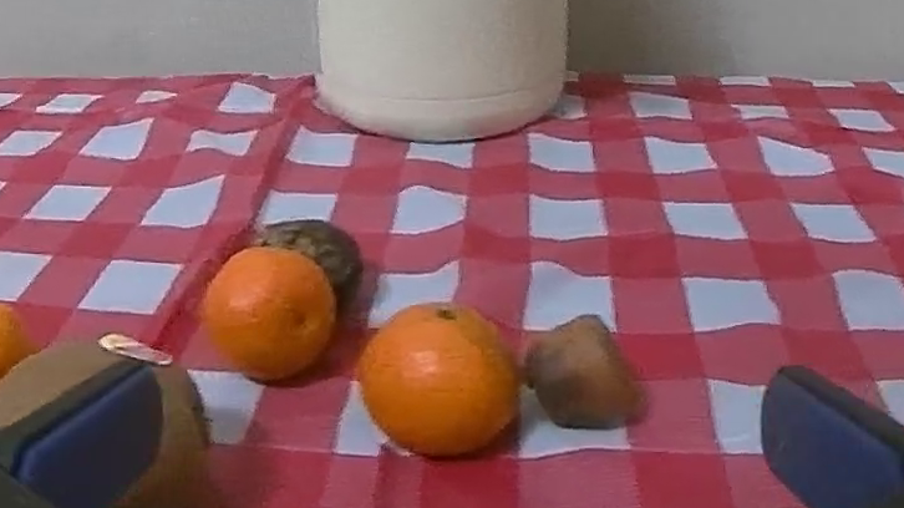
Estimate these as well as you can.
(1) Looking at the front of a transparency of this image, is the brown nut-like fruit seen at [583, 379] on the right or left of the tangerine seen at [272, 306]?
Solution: right
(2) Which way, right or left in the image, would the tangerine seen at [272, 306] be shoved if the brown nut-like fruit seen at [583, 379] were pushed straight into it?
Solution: left
